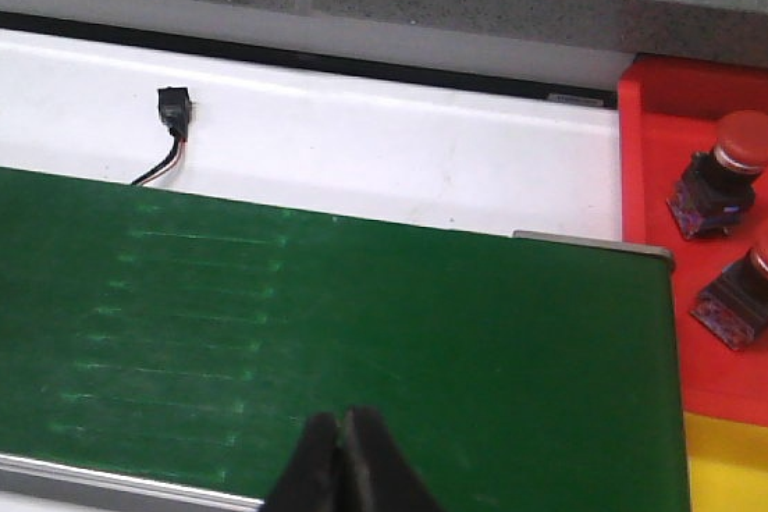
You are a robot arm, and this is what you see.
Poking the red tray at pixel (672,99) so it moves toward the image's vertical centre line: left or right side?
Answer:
right
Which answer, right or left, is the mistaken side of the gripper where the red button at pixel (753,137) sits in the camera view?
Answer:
left
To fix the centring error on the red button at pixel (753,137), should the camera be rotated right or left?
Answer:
right
